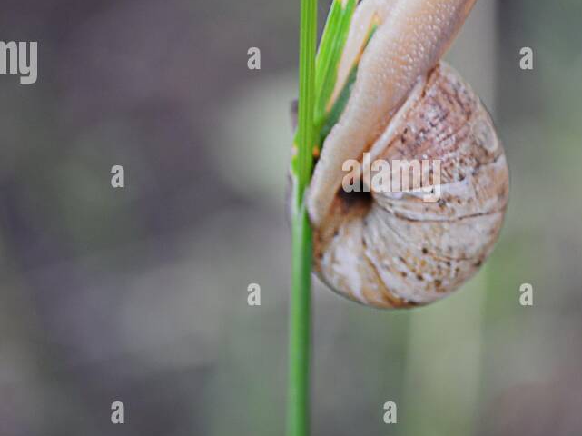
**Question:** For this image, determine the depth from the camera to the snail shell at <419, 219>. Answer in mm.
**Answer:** 86mm

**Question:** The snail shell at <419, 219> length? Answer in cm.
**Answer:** 1.4cm

